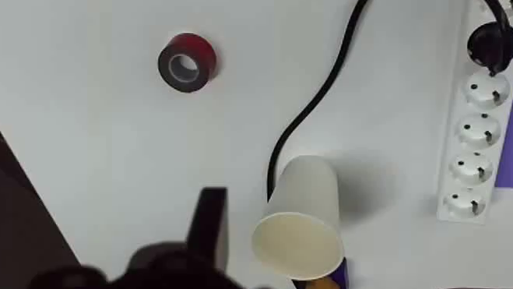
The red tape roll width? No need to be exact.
6 cm.

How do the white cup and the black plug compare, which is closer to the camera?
The black plug.

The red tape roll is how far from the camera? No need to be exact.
54 cm.

